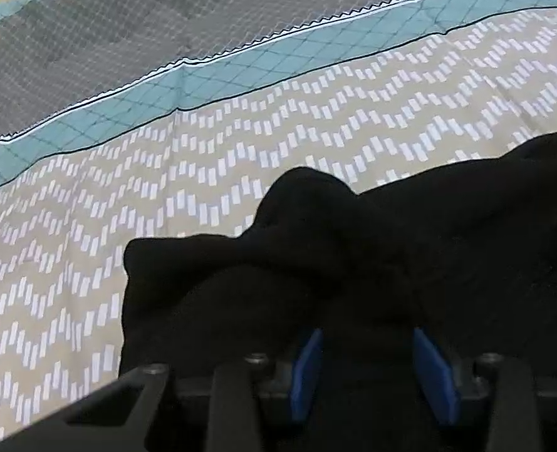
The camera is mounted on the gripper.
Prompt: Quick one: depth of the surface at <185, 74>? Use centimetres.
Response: The surface at <185, 74> is at a depth of 41.8 centimetres.

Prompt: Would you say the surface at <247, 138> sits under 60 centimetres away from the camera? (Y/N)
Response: Y

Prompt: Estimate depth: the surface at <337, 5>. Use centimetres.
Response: The camera is separated from the surface at <337, 5> by 43.2 centimetres.

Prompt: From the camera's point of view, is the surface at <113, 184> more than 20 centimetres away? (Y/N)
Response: Y

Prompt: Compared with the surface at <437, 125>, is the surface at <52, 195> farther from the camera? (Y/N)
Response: Y

